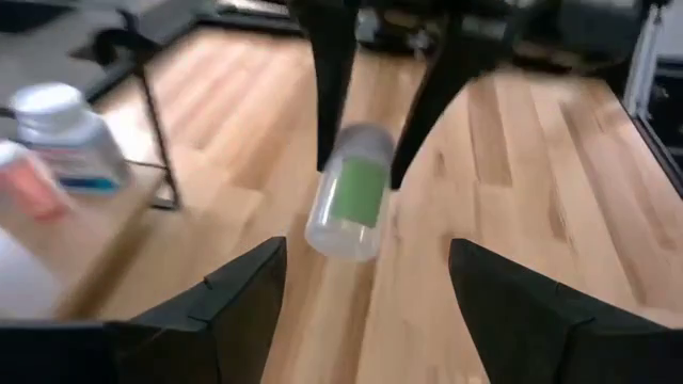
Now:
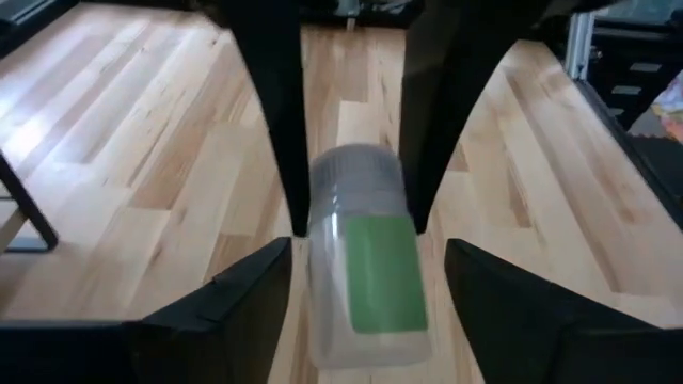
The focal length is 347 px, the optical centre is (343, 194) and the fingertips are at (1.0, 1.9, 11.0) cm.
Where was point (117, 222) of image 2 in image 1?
[221, 196]
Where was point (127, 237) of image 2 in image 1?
[227, 208]
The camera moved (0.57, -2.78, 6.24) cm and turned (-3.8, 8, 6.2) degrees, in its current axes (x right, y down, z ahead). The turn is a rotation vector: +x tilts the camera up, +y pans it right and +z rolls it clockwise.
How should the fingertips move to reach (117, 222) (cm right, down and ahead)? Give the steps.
Match in image 1: (221, 196)
Lens distortion: small
Without the rotation = (221, 196) rotated by (3.8, -8, -6.2) degrees = (163, 189)
Disparity in x = 163 - 117 = 46 px
Pixels from centre = 163 - 343 = -180 px
Depth = (focal length * move right - pixels from centre * move ahead) / disparity = (347 * 0.57 - (-180) * 6.24) / 46 = (197.79 - (-1123.2)) / 46 = 1320.99 / 46 = 28.7 cm
Right of the camera ≈ -18.9 cm
Down from the camera ≈ 2.3 cm
From the fingertips = (right, down, depth) - fingertips = (-18.9, 2.3, 28.7) - (1.0, 1.9, 11.0) = (-19.9, 0.4, 17.7) cm
Between the fingers? no
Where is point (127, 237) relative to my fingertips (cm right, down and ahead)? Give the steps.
Match in image 1: (227, 208)
Lens distortion: small
Without the rotation = (227, 208) rotated by (3.8, -8, -6.2) degrees = (172, 201)
Disparity in x = 172 - 127 = 45 px
Pixels from centre = 172 - 343 = -171 px
Depth = (focal length * move right - pixels from centre * move ahead) / disparity = (347 * 0.57 - (-171) * 6.24) / 45 = (197.79 - (-1067.04)) / 45 = 1264.83 / 45 = 28.1 cm
Right of the camera ≈ -17.7 cm
Down from the camera ≈ 3.5 cm
From the fingertips = (right, down, depth) - fingertips = (-17.7, 3.5, 28.1) - (1.0, 1.9, 11.0) = (-18.7, 1.6, 17.1) cm
Between the fingers? no
